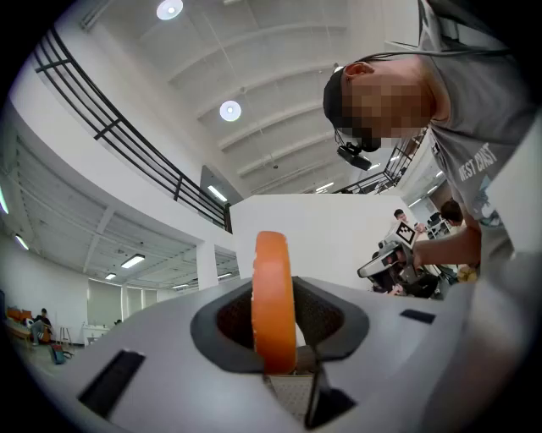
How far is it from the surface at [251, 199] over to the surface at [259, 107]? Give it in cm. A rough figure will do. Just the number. 336
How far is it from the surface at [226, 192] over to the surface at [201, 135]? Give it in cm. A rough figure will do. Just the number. 283
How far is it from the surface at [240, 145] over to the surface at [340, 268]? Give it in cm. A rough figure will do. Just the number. 521
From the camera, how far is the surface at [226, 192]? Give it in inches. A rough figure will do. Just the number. 225
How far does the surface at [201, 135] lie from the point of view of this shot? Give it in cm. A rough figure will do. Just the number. 322
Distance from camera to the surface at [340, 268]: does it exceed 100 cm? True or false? True.
